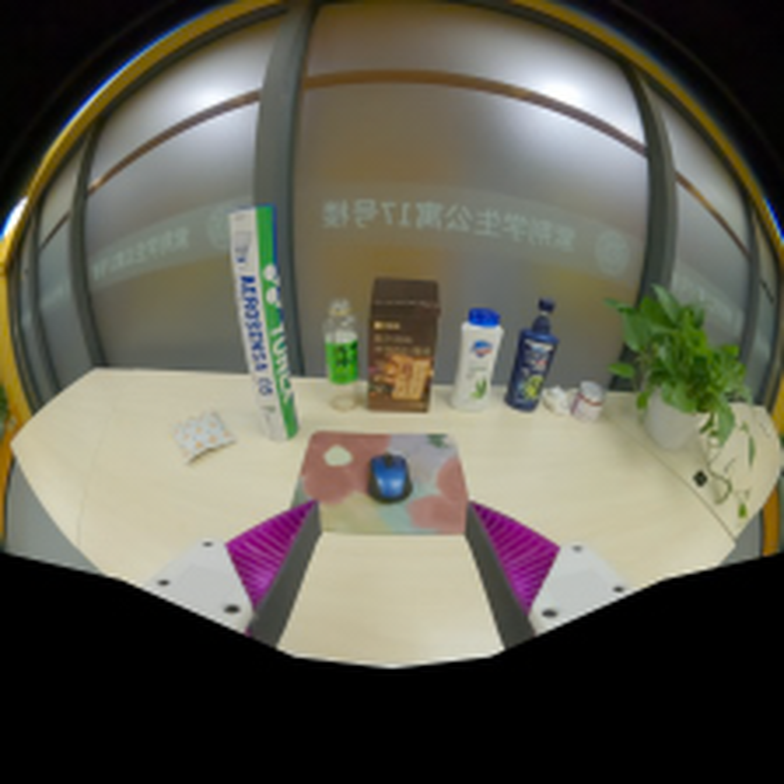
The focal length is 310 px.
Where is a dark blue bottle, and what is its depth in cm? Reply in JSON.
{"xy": [537, 348], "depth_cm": 53.2}
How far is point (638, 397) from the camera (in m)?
0.44
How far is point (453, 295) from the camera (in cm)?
68.7
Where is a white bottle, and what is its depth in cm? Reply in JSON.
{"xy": [484, 334], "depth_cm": 51.9}
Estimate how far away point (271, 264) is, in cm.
37.0
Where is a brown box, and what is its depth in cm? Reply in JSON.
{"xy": [404, 313], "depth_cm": 49.0}
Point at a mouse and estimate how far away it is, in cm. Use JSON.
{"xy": [390, 481], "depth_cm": 40.9}
